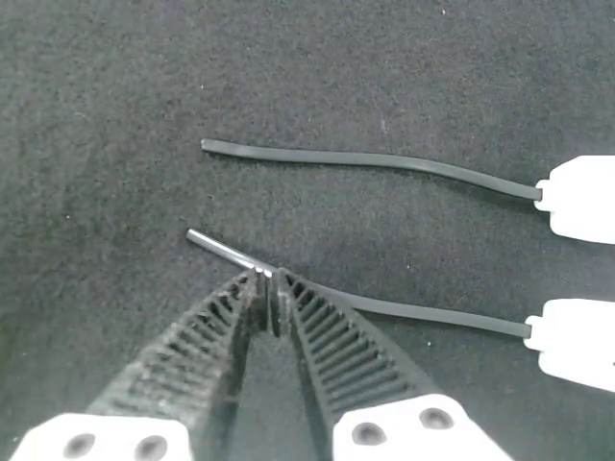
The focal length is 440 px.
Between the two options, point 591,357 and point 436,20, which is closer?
point 591,357

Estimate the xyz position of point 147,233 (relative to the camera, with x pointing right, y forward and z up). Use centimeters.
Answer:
(-5.8, 16.5, -0.4)

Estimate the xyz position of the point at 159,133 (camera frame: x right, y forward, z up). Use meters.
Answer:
(-0.057, 0.173, 0.036)

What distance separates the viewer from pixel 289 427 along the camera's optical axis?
14.6cm

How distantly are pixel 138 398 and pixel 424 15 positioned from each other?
18.1 centimetres

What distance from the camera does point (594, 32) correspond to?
0.189 m

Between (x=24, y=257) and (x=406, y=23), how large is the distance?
0.586 ft

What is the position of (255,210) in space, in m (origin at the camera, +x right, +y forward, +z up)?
(-0.018, 0.168, 0.005)

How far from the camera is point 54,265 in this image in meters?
0.162

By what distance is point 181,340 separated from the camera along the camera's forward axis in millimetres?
97

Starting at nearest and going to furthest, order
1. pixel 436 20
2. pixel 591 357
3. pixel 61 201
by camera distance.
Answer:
pixel 591 357 < pixel 61 201 < pixel 436 20

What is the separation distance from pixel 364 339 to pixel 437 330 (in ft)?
0.242

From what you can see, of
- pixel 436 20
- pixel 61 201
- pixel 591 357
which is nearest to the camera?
pixel 591 357

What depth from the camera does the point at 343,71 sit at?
181 mm

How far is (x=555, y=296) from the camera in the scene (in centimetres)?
16.7

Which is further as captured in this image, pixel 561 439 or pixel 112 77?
pixel 112 77

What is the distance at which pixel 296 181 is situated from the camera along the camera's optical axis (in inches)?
6.74

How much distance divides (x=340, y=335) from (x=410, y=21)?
0.478 ft

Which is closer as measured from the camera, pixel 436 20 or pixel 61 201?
pixel 61 201

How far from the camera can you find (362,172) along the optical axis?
17.3 cm

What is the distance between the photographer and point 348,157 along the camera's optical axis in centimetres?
17.3

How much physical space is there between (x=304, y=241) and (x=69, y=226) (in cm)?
8.8

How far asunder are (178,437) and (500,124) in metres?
0.166
